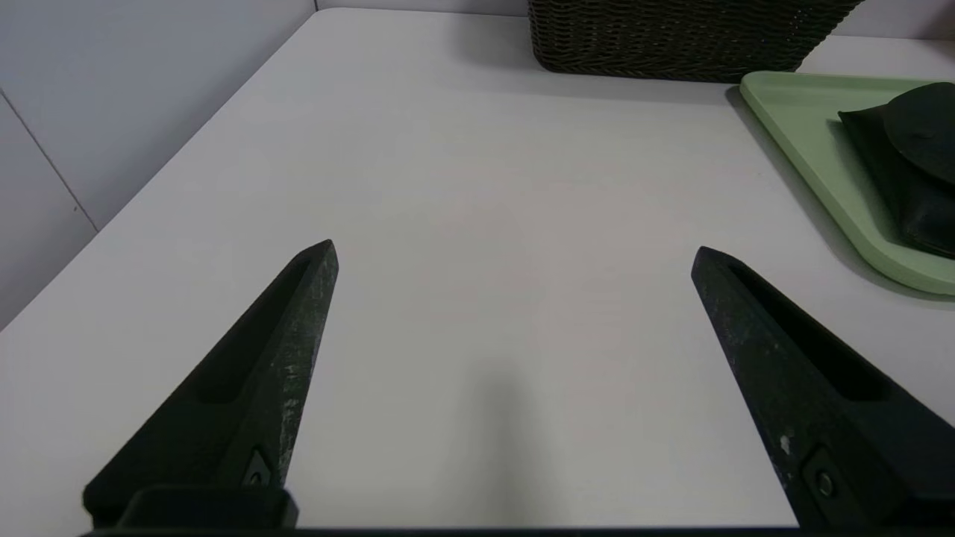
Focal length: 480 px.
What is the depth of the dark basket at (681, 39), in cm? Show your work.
Real size ≈ 23.9 cm
Edges: (533, 41), (820, 41)
Size in pixels = 820 - 533 = 287 px
Depth = focal length · real size / size in pixels = 480 · 23.9 / 287 = 40.0 cm
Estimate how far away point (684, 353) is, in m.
0.217
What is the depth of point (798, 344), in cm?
9.2
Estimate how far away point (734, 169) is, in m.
0.330
